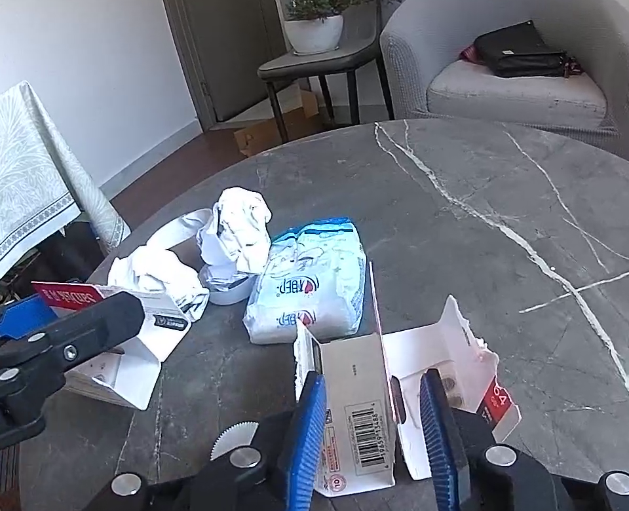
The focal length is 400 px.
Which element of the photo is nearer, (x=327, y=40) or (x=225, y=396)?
(x=225, y=396)

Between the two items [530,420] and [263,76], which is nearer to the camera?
[530,420]

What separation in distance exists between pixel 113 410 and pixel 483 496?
19.3 cm

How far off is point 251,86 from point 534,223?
268.9 centimetres

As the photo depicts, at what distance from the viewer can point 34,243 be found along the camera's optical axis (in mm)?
626

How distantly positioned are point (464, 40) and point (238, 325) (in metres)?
1.340

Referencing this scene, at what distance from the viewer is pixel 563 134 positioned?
2.730 feet

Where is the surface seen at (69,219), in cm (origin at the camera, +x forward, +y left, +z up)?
(65.1, 46.1, 7.2)

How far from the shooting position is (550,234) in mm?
210

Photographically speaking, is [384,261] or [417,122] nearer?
[384,261]

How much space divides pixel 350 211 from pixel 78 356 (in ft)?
0.662

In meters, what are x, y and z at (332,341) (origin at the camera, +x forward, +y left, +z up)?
(0.191, -0.008, -0.041)

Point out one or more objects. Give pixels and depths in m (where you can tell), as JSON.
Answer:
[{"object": "white ribbed cap", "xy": [236, 436]}, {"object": "barcode", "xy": [360, 411], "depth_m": 0.155}]

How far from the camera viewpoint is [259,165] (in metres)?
0.381

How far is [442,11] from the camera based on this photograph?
1.053m

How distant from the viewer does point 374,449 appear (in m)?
0.141

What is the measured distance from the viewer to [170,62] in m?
2.107

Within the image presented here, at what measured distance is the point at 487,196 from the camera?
0.254 m
